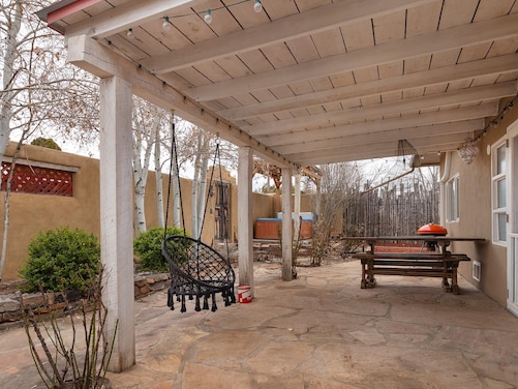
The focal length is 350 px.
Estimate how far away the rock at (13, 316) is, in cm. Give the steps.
Edge pixels: (2, 318), (22, 314)
Physical size: about 20.1 cm
Size in the image = sqrt((22 - 2)^2 + (318 - 314)^2) = 20 px
Distance = focal length * physical size / size in the image = 350 * 20.1 / 20 = 351.8 cm
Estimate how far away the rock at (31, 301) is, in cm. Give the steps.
Edge pixels: (22, 300), (43, 300)
Physical size: about 22.0 cm
Size in the image = 43 - 22 = 21 px
Distance = focal length * physical size / size in the image = 350 * 22.0 / 21 = 366.7 cm
